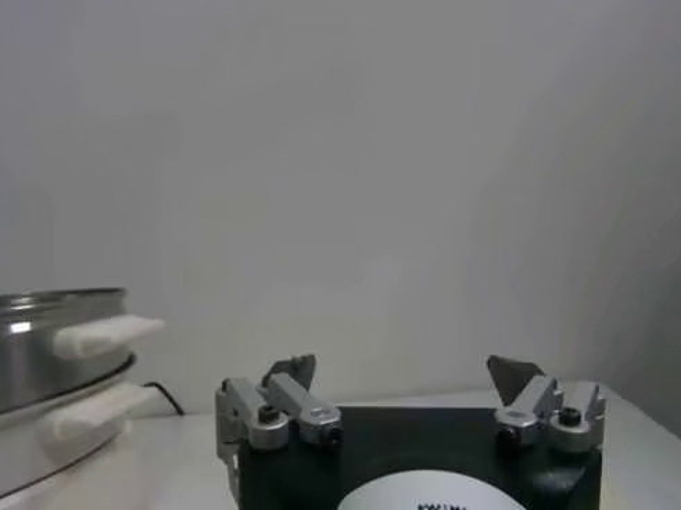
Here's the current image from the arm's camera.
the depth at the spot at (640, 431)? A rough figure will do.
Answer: It's about 0.51 metres away.
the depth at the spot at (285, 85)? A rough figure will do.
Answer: It's about 0.70 metres away.
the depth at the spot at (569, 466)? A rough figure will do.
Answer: It's about 0.13 metres away.
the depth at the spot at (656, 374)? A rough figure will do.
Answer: It's about 0.69 metres away.
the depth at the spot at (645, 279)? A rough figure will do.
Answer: It's about 0.68 metres away.
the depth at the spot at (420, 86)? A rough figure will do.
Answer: It's about 0.68 metres away.
